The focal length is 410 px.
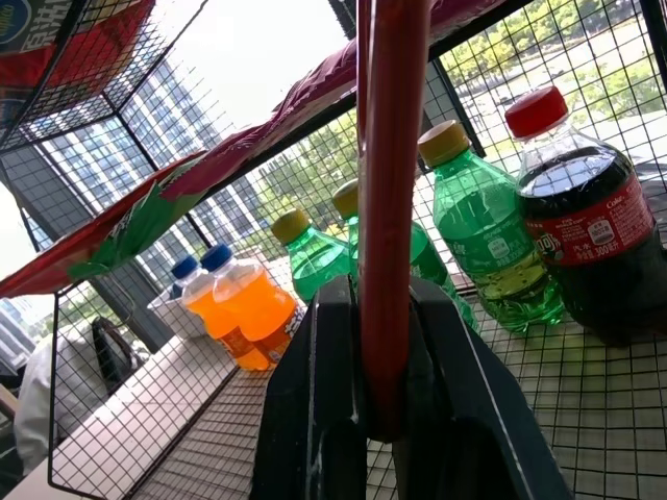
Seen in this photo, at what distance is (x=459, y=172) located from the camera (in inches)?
10.54

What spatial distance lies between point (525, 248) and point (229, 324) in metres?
0.32

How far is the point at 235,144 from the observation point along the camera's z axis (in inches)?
5.86

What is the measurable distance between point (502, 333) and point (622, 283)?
4.15 inches

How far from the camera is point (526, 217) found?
0.24 meters

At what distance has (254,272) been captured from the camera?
1.316 ft

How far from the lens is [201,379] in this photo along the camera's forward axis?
1.846 ft

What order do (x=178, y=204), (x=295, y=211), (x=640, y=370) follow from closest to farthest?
1. (x=178, y=204)
2. (x=640, y=370)
3. (x=295, y=211)

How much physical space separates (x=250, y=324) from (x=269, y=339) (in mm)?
23

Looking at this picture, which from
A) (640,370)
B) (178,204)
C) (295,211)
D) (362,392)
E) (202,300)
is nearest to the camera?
(362,392)

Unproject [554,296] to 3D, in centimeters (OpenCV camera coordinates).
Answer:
(15.9, 3.4, 28.7)

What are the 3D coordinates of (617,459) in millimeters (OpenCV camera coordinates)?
(141, 104, 199)

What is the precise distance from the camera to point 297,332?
72 mm

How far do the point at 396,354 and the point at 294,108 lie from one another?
0.306 feet

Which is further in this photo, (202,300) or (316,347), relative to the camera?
(202,300)

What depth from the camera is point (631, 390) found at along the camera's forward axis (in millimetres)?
223

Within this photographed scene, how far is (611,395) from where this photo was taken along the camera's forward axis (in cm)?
22.8

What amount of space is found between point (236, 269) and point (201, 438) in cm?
19.3

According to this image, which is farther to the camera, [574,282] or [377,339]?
[574,282]

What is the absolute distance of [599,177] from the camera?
0.21 metres

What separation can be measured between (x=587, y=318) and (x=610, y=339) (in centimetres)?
1.8

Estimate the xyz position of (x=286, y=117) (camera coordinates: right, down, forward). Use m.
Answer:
(-0.014, -0.042, 0.133)

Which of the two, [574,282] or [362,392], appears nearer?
[362,392]
